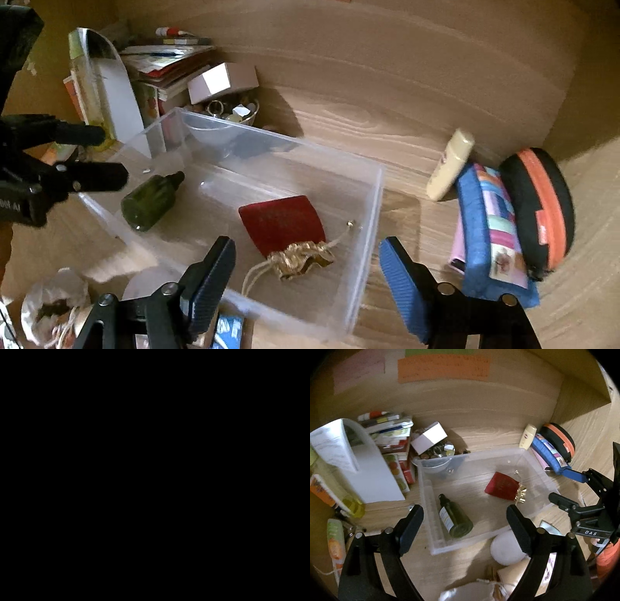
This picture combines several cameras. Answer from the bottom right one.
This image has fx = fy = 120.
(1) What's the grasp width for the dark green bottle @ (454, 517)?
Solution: Roughly 3.8 cm.
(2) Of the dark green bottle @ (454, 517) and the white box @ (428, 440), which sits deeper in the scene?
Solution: The white box.
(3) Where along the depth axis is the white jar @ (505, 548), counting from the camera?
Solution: Roughly 15.9 cm.
